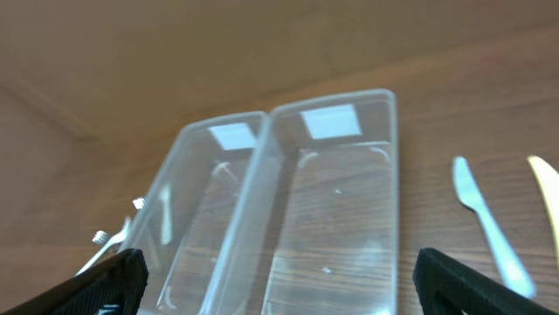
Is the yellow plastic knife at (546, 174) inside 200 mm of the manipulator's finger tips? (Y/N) N.
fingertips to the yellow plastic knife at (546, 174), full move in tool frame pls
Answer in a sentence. The hand-frame displacement from the fingertips to the yellow plastic knife at (546, 174) is 30.6 cm to the right, 8.1 cm down and 21.4 cm forward.
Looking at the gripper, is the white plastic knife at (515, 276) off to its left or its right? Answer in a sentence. With respect to the fingers, the white plastic knife at (515, 276) is located on the right.
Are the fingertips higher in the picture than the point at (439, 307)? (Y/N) Y.
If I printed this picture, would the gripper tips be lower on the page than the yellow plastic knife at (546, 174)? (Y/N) Y.
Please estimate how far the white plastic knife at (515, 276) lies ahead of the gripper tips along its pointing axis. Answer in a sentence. The gripper's remaining advance to be level with the white plastic knife at (515, 276) is 13.4 cm.
